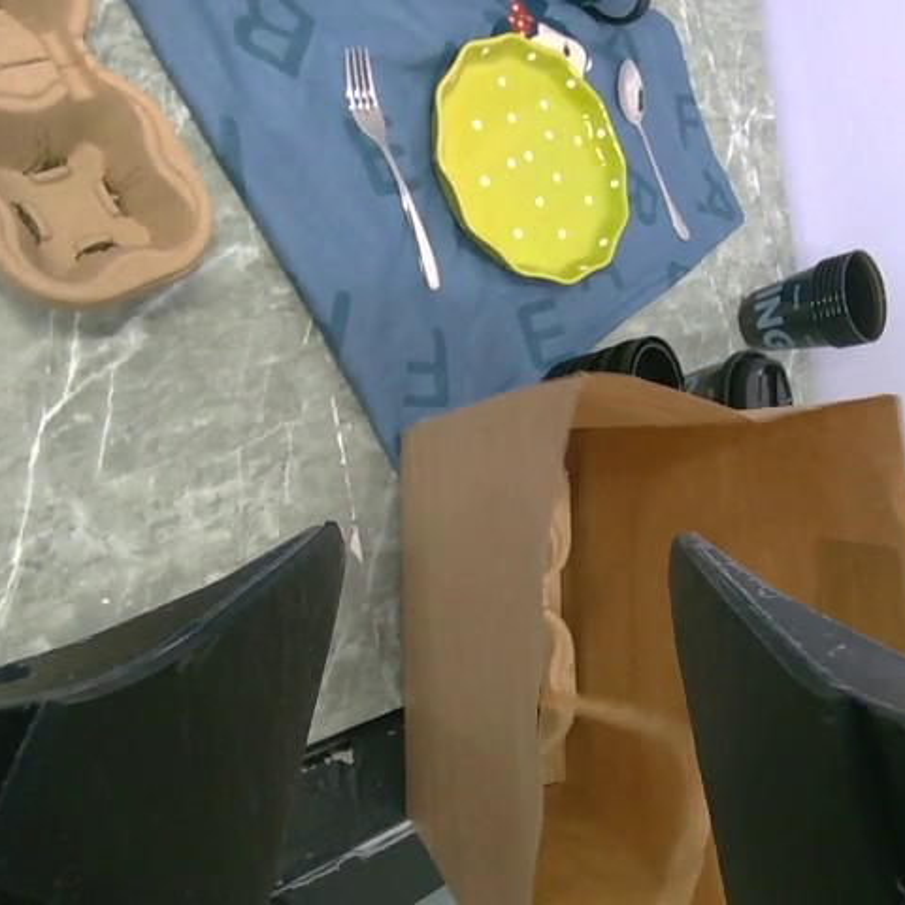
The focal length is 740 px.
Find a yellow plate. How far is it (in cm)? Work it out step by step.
Location: (528, 155)
Endpoints: (482, 39), (576, 280)
Size in pixels = √((576 - 482)² + (280 - 39)²) = 259 px
Real size ≈ 19.4 cm
Depth = focal length · real size / size in pixels = 740 · 19.4 / 259 = 55.4 cm
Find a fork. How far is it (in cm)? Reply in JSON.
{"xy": [361, 85], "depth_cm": 50.2}
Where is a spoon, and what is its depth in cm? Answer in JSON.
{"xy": [630, 76], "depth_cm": 67.2}
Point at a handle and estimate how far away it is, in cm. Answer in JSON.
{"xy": [675, 217], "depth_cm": 71.5}
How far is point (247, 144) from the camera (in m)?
0.45
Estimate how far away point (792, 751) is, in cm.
7.9
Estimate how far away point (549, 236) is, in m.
0.60
